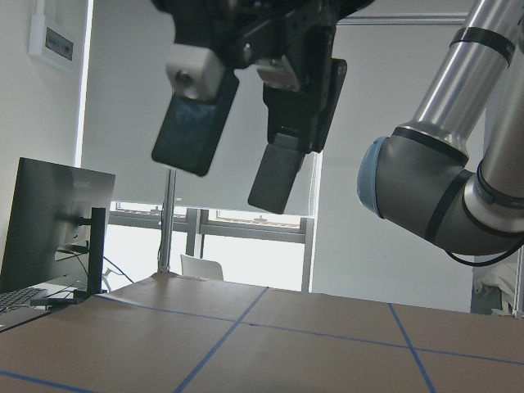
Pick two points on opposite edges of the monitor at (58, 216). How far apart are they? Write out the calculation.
True size ≈ 31.3 cm
Endpoints: (48, 280), (67, 166)
Apparent size = √((67 − 48)² + (280 − 166)²) = 116 px
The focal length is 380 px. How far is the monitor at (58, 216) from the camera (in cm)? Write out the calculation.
Depth = focal length × true size / apparent size = 380 × 31.3 / 116 = 102.5 cm
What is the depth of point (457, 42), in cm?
41.1
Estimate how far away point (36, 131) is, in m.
2.449
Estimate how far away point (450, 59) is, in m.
0.408
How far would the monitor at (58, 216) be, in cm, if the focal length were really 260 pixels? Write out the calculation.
Depth = focal length × true size / apparent size = 260 × 31.3 / 116 = 70.2 cm
